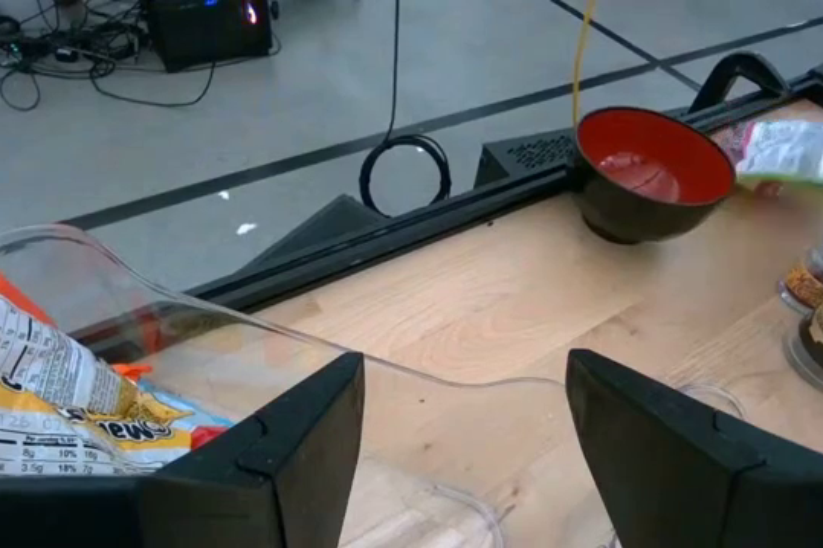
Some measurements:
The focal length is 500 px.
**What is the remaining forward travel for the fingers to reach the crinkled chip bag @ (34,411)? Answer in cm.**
3.1 centimeters ahead.

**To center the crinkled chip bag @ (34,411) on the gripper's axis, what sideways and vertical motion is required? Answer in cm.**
About 12.8 centimeters to the left and 3.4 centimeters down.

